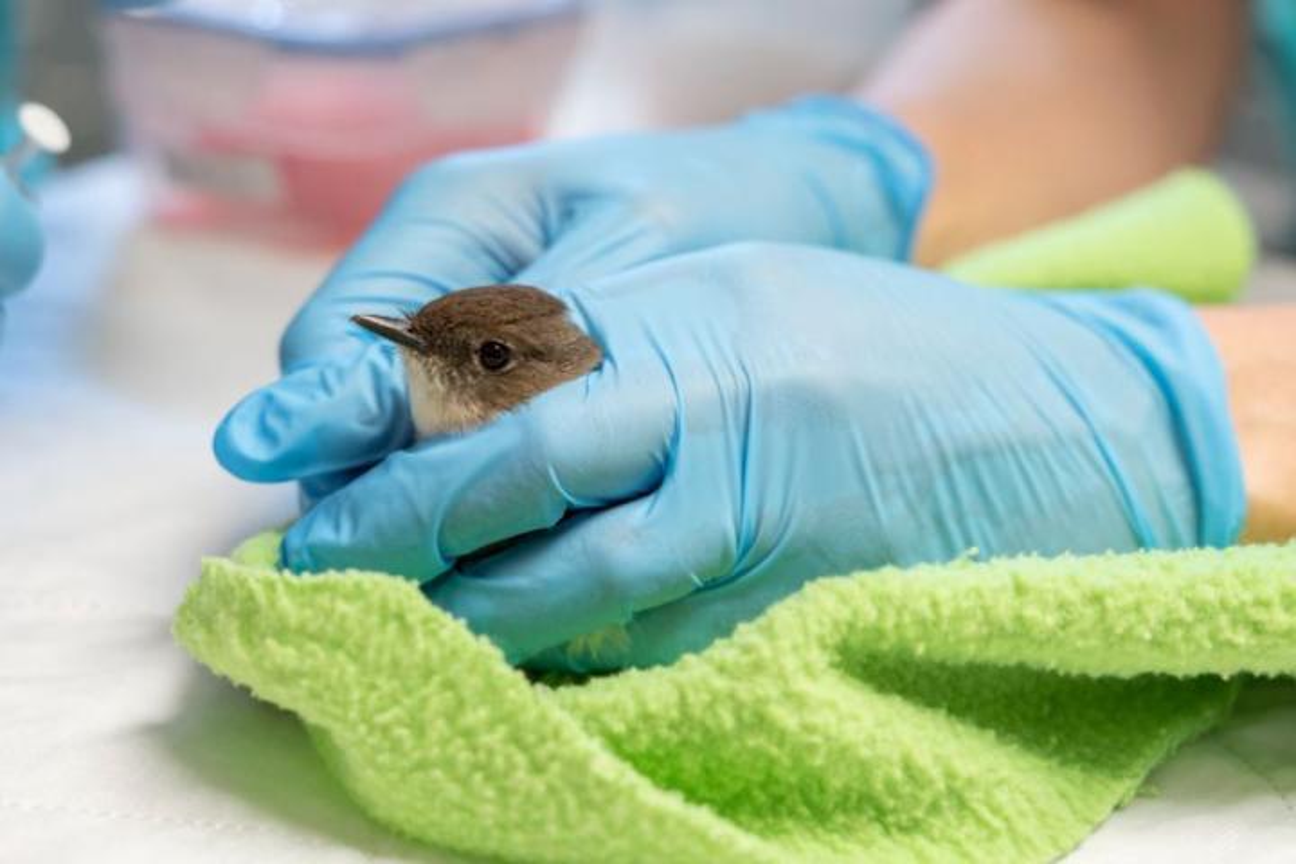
The direct distance between the blue latex glove @ x=794, y=447 and the green towel @ x=769, y=702 works out to 56 mm.
The green towel @ x=769, y=702 appears at a camera distance of 416 mm.
Seen from the camera, the blue latex glove @ x=794, y=447 lies at a depth of 449 mm.
In camera coordinates, the point at x=872, y=377 has a depth of 457 mm.
Between the point at x=254, y=713 and the point at x=1183, y=373, the distance is 203 mm.
Looking through the camera, the point at x=1183, y=373 is about 491 mm away.
